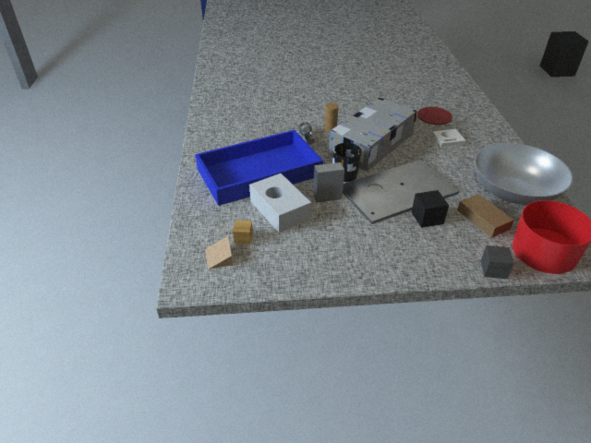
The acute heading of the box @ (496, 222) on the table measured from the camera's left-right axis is 61°.
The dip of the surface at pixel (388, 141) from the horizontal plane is 90°.
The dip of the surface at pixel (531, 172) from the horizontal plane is 37°.
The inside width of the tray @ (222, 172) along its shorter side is 5.2 in.
